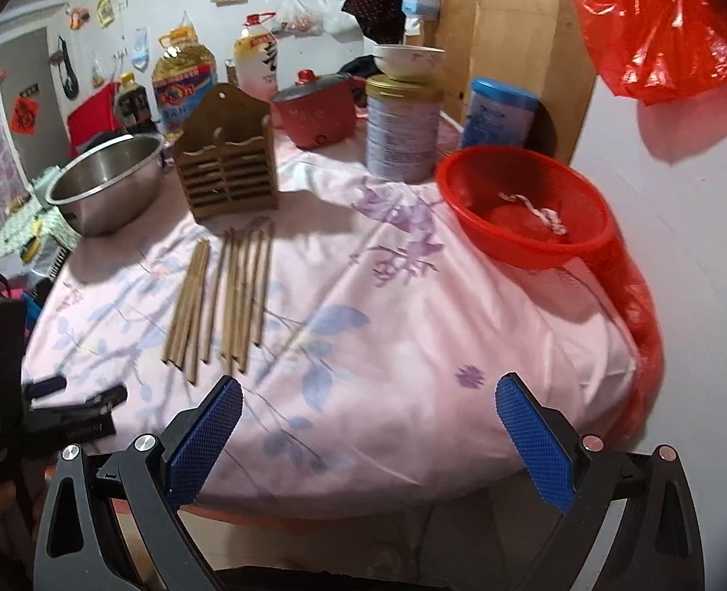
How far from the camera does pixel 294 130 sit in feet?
1.795

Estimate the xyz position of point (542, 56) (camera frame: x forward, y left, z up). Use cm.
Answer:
(36.5, -32.8, 44.0)

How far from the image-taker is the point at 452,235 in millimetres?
386

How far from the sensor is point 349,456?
226 mm

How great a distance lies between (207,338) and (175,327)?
1.93 inches

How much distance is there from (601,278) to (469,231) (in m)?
0.215

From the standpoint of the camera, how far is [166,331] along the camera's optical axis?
0.301m

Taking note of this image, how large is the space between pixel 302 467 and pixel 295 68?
9.148 ft

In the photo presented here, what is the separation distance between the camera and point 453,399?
24.9 cm

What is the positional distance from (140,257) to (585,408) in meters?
0.613

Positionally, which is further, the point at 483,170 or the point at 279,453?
the point at 483,170

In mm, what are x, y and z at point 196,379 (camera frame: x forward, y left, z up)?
(267, 166, -84)

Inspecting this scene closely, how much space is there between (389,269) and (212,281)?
0.717ft

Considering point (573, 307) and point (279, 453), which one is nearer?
point (279, 453)

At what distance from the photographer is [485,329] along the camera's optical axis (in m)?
0.298

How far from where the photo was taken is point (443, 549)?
2.221 ft

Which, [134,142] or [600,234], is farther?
[134,142]

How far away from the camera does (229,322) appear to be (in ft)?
1.023

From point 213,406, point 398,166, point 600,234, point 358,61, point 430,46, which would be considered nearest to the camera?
point 213,406

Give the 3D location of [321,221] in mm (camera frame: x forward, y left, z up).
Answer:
(426, 59, 104)

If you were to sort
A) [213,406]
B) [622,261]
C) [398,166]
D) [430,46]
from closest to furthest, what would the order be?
[213,406] → [622,261] → [398,166] → [430,46]

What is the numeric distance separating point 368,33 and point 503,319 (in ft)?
4.790

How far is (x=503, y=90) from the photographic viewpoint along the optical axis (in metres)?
0.393
